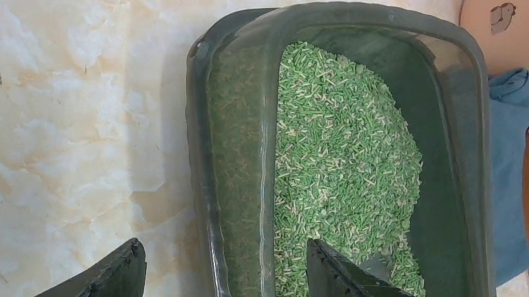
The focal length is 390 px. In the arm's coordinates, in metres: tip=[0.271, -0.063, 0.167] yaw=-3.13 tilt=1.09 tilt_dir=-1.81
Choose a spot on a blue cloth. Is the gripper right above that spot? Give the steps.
Blue cloth: pixel (513, 96)
Where the gripper would land: (138, 255)
Offset right in the image ≈ 0.382 m
Offset up in the image ≈ 0.171 m
Image right, in the arm's axes = (cos(yaw), sin(yaw)) = (cos(-3.13), sin(-3.13)) = (-1.000, -0.012)
Image up, in the arm's axes = (-sin(yaw), cos(yaw)) = (0.012, -1.000)
Move = offset right * image right + offset up * image up = 0.382 * (-1.000, -0.012) + 0.171 * (0.012, -1.000) = (-0.380, -0.176) m
New position = tip + move = (0.271, -0.063) + (-0.380, -0.176) = (-0.109, -0.239) m
Distance to move = sqrt((-0.380)^2 + (-0.176)^2) = 0.419 m
Lined up (within 0.02 m)? 0.419 >= 0.02, so no
